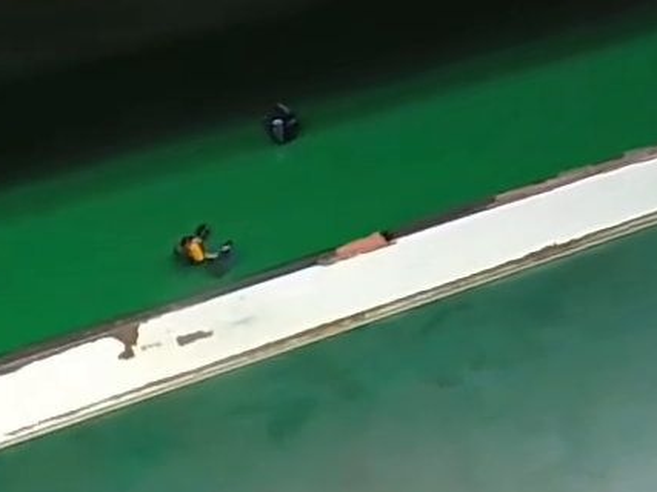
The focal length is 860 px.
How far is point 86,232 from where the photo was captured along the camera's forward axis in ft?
1.627

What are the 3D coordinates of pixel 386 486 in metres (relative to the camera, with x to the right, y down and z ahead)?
(0.025, 0.105, 0.383)

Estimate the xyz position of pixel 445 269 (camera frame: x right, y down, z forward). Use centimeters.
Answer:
(6.1, 1.3, 47.3)

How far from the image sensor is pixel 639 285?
0.471 m

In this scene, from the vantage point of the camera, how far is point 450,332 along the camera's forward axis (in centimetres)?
43.9

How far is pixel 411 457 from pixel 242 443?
2.99 inches

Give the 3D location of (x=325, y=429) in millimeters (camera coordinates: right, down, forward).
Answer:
(-2, 84, 395)

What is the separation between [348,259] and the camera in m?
0.465

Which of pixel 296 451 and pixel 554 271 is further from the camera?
pixel 554 271

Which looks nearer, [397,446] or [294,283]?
[397,446]

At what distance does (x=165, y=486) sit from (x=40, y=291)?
0.543ft

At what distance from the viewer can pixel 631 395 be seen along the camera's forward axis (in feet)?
1.439

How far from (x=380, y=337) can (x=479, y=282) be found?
0.064 meters

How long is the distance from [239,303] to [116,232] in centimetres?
10.6

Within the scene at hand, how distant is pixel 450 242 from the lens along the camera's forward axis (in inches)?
19.98

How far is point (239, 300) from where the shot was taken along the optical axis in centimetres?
44.1

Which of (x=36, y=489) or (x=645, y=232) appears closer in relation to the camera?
(x=36, y=489)

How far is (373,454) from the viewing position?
1.284 ft

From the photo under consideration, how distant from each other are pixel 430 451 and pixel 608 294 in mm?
137

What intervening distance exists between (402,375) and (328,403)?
0.041m

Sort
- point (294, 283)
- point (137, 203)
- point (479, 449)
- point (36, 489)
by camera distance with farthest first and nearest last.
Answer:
point (137, 203) > point (294, 283) > point (479, 449) > point (36, 489)

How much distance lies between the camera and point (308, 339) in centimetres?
43.0

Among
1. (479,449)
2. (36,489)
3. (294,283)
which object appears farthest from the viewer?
(294,283)
